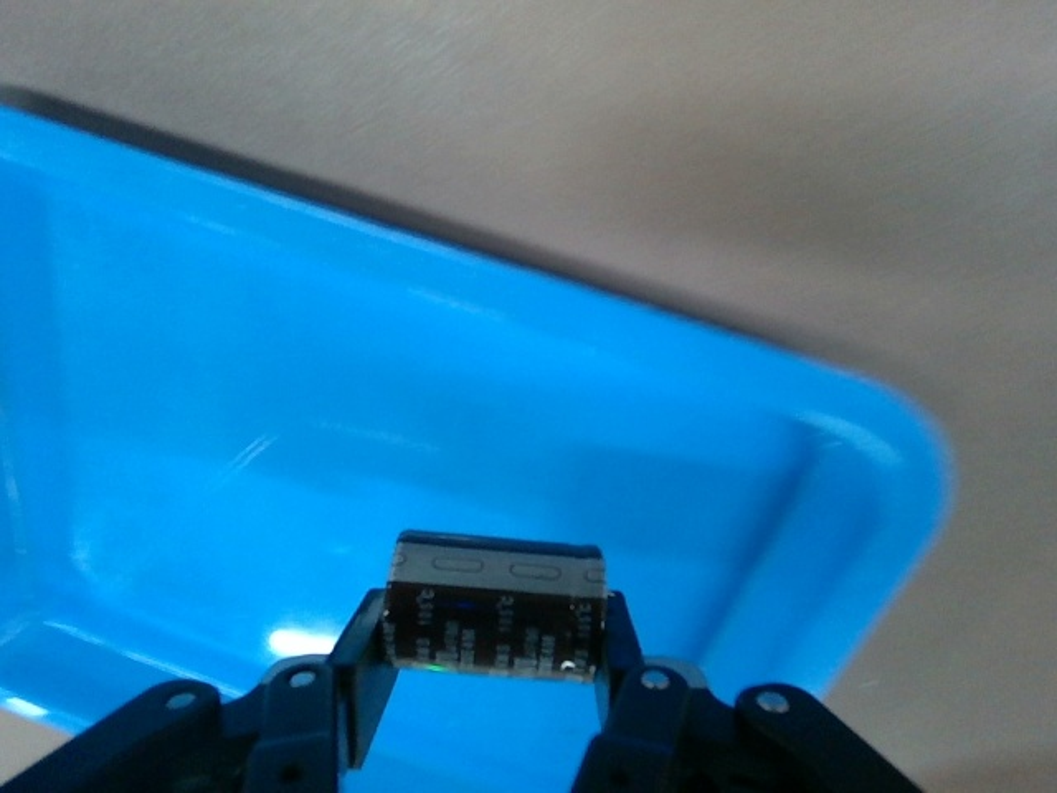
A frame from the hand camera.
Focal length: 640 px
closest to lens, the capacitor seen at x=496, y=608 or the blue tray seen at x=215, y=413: capacitor
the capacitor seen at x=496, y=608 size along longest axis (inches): 2
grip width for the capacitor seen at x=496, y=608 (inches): 1
